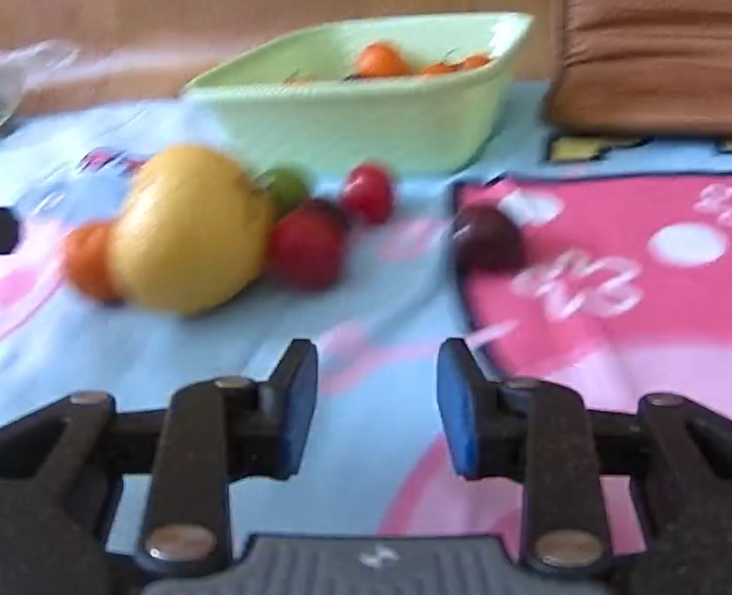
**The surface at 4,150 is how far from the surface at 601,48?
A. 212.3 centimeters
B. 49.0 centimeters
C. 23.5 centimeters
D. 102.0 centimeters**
B

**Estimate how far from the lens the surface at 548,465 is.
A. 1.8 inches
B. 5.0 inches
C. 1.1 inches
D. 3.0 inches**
D

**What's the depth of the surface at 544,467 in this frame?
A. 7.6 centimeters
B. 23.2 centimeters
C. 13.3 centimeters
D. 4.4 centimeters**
A

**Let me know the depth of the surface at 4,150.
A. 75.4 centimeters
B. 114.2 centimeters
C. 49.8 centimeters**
C

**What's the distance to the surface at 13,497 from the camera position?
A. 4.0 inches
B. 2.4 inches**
B

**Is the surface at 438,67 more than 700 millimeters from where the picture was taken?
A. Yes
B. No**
B

